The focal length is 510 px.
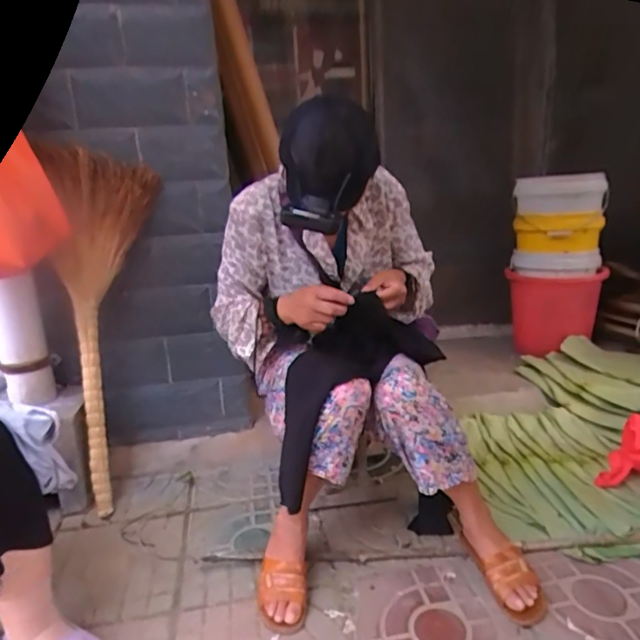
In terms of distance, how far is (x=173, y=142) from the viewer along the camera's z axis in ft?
4.687

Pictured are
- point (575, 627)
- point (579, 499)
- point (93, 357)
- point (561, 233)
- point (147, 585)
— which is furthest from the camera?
point (561, 233)

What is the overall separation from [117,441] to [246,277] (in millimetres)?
760

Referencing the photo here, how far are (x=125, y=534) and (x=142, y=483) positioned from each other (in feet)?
1.118

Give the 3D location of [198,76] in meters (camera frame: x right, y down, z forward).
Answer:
(-0.328, -0.658, 1.377)

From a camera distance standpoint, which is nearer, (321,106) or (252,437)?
(321,106)

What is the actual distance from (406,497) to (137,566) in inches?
24.25

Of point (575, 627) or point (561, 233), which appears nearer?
point (575, 627)

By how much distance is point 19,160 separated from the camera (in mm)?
1134

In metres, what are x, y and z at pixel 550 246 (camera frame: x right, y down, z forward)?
(0.806, -0.257, 1.782)

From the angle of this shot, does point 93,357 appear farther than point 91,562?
Yes

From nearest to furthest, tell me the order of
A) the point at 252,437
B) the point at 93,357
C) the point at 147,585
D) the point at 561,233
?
the point at 147,585 < the point at 93,357 < the point at 252,437 < the point at 561,233

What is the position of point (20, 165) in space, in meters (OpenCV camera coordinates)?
(-0.664, -0.343, 1.131)

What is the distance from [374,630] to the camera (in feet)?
2.840

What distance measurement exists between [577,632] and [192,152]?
1382 millimetres

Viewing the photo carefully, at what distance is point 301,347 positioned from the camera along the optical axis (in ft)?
3.443

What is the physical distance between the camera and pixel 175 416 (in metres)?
1.556

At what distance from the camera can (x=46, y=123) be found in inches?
51.87

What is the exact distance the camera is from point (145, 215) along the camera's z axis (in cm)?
135.1

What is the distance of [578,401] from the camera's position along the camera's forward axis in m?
1.573

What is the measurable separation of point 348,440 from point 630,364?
139.5cm

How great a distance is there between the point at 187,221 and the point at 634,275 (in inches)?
64.32

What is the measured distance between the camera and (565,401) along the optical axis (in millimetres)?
1589
